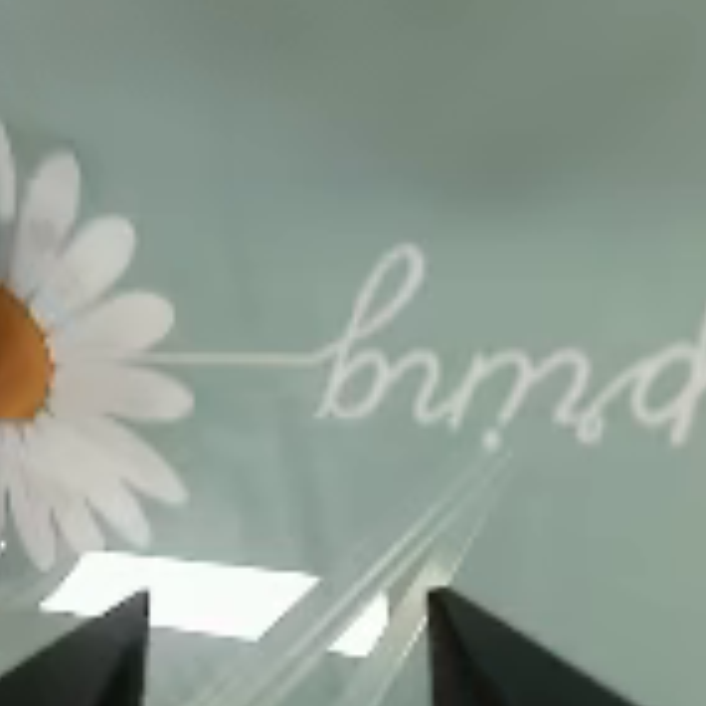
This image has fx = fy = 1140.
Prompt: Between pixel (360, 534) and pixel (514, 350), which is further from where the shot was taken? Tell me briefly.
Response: Pixel (360, 534), by depth.

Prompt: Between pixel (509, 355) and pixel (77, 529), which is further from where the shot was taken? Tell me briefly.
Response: Pixel (77, 529), by depth.

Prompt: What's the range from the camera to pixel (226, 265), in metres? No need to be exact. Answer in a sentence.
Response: That's 0.26 m.

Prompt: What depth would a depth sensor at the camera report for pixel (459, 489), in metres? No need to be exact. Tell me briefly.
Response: Maybe 0.26 m.

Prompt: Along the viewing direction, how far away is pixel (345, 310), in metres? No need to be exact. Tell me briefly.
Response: Depth: 0.25 m.

